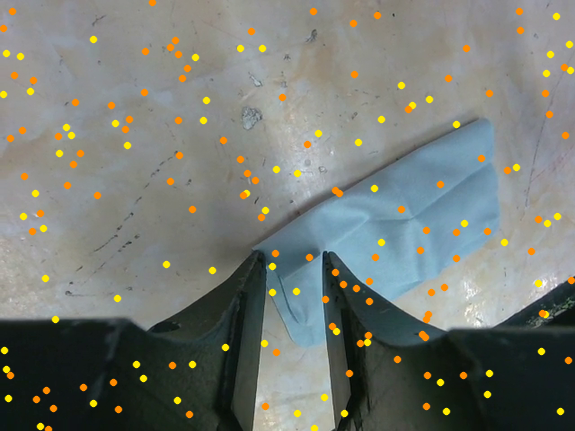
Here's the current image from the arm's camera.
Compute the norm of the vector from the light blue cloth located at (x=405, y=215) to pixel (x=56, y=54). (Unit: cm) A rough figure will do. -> roughly 15cm
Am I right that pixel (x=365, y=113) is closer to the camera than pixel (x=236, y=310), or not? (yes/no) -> no
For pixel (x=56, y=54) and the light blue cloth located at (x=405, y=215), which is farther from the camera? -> the light blue cloth located at (x=405, y=215)
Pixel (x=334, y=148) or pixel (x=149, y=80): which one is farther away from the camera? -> pixel (x=334, y=148)
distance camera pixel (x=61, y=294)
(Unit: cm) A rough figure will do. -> roughly 13cm
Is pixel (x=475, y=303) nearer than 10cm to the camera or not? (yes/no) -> no
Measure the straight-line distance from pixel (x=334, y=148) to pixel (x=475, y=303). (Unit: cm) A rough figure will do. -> roughly 13cm
